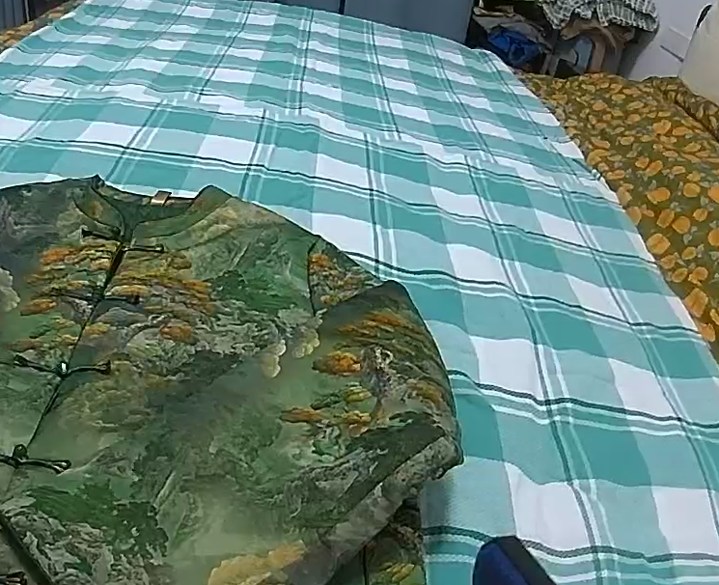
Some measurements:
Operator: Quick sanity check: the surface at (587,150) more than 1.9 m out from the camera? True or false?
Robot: False
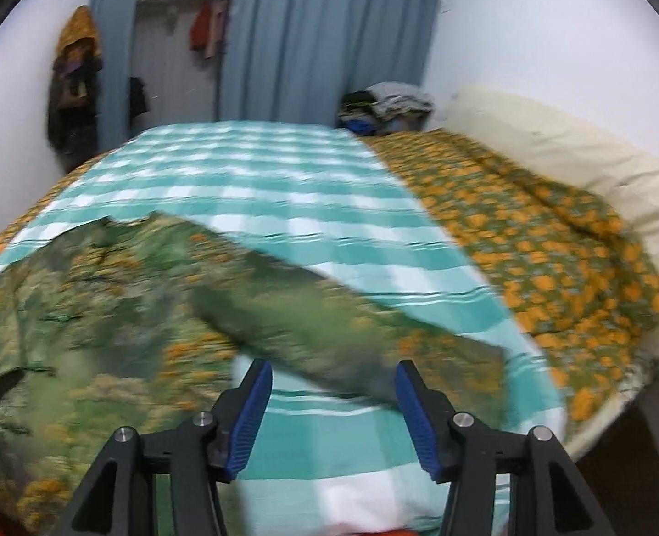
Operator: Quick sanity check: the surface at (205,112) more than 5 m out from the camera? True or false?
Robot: False
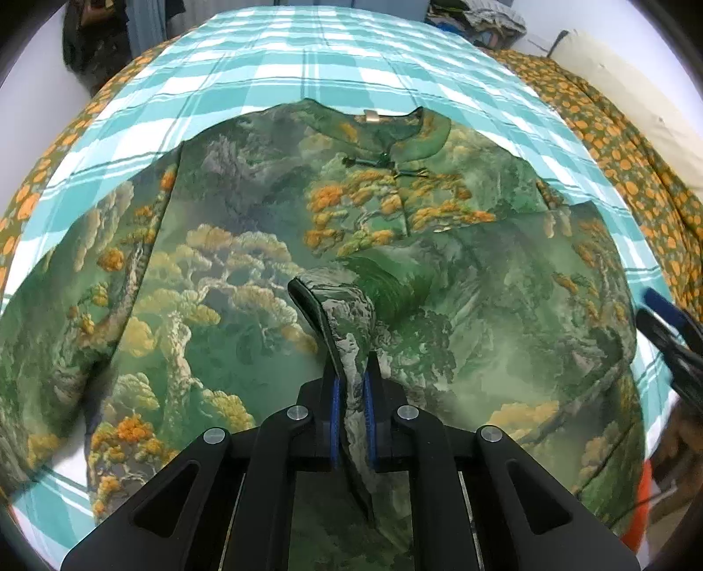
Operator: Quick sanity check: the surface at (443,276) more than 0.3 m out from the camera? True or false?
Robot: False
